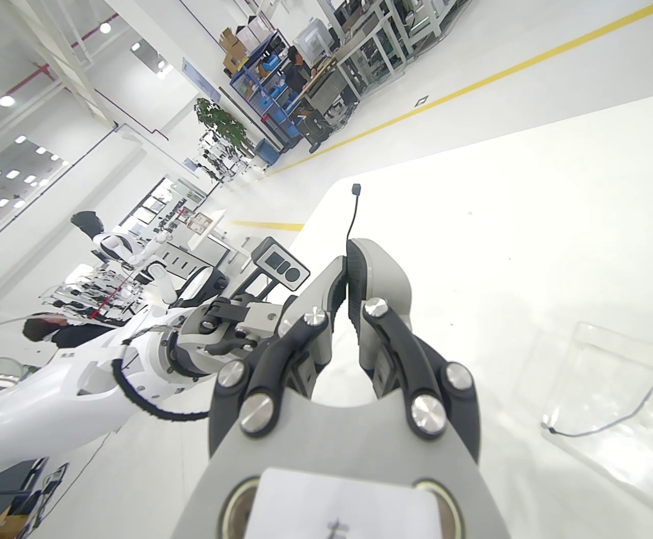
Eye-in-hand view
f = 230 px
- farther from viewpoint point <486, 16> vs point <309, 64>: point <309, 64>
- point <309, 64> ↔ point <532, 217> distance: 4.16 m
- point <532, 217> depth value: 0.30 m
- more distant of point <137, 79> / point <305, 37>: point <137, 79>
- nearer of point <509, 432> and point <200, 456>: point <509, 432>
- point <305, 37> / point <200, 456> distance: 4.74 m
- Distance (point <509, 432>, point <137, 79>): 7.38 m
